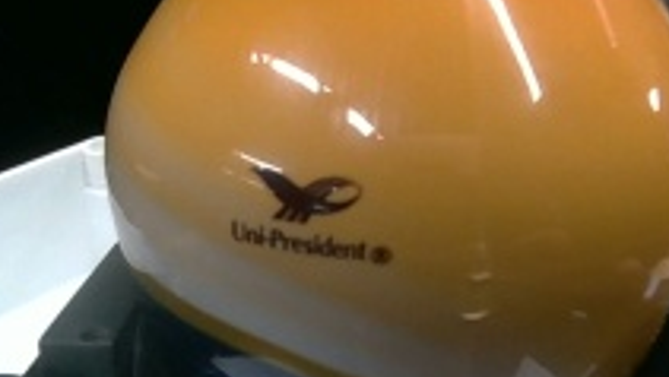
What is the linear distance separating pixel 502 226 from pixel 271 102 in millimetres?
23

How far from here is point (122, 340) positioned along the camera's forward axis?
0.239ft

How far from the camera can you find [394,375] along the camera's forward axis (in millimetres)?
63

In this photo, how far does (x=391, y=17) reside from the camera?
0.062m

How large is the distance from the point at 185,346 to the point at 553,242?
40 millimetres

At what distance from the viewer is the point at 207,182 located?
0.064 metres

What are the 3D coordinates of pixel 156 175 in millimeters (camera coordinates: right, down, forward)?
(-17, -1, 67)

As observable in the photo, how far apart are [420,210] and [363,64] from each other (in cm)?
1.4

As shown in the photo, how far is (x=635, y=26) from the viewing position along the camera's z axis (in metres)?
0.065

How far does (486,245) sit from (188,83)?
0.104 ft

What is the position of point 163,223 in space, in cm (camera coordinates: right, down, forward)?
(-1.7, 0.3, 6.7)

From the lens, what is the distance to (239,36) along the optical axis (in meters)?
0.066

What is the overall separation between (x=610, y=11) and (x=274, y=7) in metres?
0.031

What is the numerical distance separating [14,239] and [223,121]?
0.341 meters

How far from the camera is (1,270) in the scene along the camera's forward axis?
1.197 ft

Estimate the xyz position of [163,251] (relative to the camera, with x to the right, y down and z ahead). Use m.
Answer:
(-0.017, 0.006, 0.068)

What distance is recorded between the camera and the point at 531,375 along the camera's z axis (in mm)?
66

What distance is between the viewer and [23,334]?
1.197 feet
